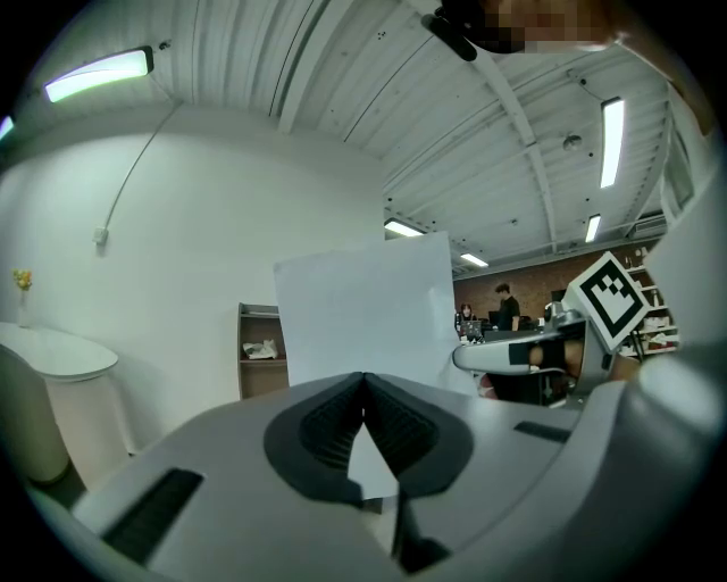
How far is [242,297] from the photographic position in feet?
2.654

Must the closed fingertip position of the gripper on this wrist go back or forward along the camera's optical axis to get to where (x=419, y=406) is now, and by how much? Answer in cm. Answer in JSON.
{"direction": "back", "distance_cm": 4.3}

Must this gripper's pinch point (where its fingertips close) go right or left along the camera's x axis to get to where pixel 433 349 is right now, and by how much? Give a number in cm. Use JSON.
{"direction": "right", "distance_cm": 6.3}

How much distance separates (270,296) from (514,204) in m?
3.441

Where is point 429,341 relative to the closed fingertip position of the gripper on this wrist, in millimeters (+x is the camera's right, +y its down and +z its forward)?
(59, -2, 52)

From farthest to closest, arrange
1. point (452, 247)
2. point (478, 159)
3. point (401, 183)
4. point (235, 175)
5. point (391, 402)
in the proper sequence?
point (452, 247)
point (401, 183)
point (478, 159)
point (235, 175)
point (391, 402)

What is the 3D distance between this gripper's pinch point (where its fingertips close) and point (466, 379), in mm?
123

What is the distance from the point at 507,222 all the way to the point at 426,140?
7.913 ft

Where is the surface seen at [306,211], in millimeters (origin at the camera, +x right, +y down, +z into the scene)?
(-387, -535, 1071)

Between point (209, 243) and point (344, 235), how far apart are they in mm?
863

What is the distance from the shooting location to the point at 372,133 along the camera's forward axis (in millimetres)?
1295

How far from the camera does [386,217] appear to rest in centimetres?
264.7

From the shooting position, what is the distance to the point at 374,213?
140.9 centimetres

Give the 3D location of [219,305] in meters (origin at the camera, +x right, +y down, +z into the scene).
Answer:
(-0.749, 0.076, 0.740)

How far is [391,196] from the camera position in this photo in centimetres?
221.6

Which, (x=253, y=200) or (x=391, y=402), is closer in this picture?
(x=391, y=402)

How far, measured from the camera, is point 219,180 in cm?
76.7

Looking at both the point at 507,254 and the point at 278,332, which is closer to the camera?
the point at 278,332

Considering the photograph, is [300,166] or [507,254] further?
[507,254]

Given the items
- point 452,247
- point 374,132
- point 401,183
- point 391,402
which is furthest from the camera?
point 452,247

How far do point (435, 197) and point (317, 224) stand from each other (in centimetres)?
195.4

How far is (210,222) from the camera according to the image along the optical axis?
2.431ft

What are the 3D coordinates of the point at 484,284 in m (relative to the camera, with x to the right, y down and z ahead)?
(3.814, -0.185, 4.733)

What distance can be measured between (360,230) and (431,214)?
1.934 meters

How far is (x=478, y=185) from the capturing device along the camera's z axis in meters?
1.849

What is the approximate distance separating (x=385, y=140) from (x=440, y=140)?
55.4 cm

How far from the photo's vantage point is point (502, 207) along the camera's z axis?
2181 mm
